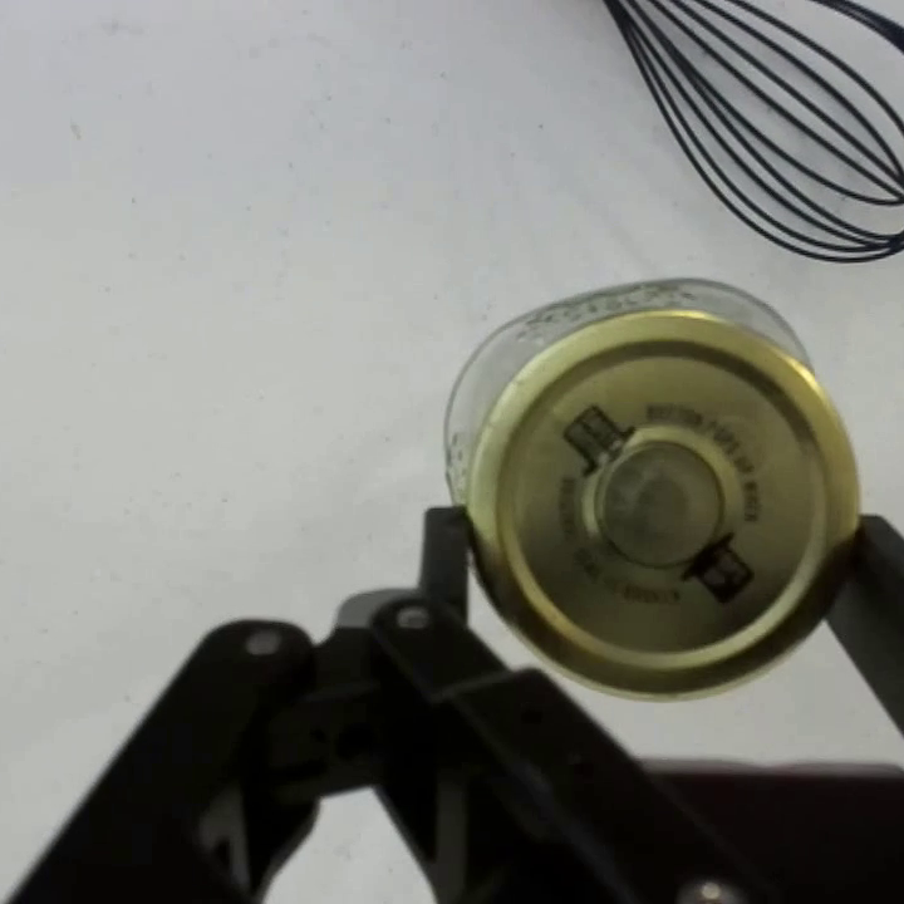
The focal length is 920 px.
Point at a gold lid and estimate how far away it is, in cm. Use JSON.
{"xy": [663, 500], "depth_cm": 14.8}
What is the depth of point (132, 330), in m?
0.343
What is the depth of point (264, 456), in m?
0.343
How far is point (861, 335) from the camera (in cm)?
31.2
